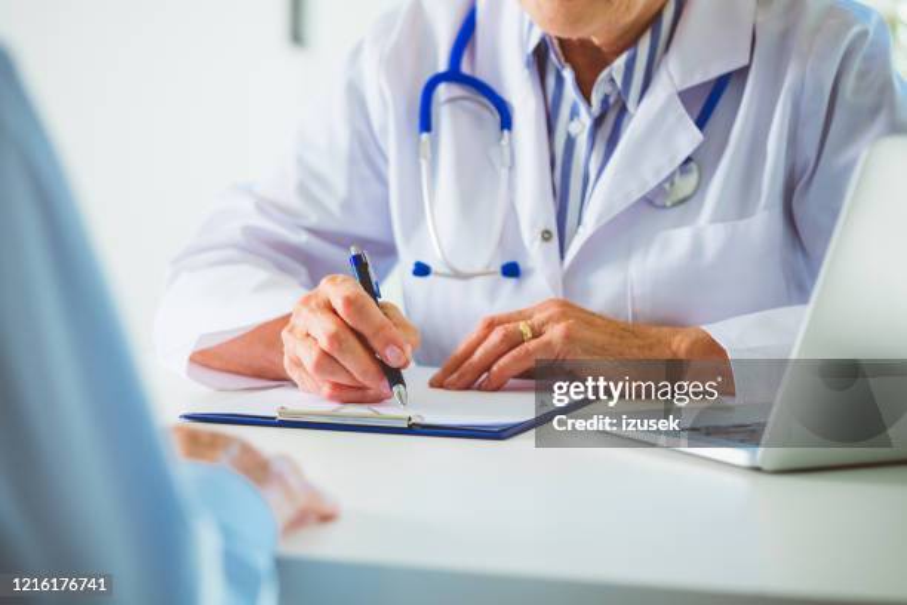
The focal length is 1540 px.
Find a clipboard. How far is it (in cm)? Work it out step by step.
Position in the image: (387, 415)
Edge pixels: (185, 412), (586, 404)
Span in pixels = sqrt((586 - 185)^2 + (412 - 404)^2) = 401 px
Actual span ≈ 29.9 cm
Distance = focal length * actual span / span in pixels = 1540 * 29.9 / 401 = 114.8 cm
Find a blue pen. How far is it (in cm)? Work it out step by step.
Position in the image: (375, 295)
Edge pixels: (354, 246), (402, 405)
Span in pixels = sqrt((402 - 354)^2 + (405 - 246)^2) = 166 px
Actual span ≈ 13.6 cm
Distance = focal length * actual span / span in pixels = 1540 * 13.6 / 166 = 126.2 cm
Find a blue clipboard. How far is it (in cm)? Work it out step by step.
Position in the image: (375, 429)
Edge pixels: (180, 417), (586, 405)
Span in pixels = sqrt((586 - 180)^2 + (417 - 405)^2) = 406 px
Actual span ≈ 28.8 cm
Distance = focal length * actual span / span in pixels = 1540 * 28.8 / 406 = 109.2 cm
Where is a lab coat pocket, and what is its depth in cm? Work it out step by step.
Position in the image: (710, 272)
Edge pixels: (630, 295), (784, 249)
Span in pixels = sqrt((784 - 630)^2 + (295 - 249)^2) = 161 px
Actual span ≈ 15.0 cm
Distance = focal length * actual span / span in pixels = 1540 * 15.0 / 161 = 143.5 cm
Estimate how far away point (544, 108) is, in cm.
151.3
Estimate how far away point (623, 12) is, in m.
1.449
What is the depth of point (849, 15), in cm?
145.7
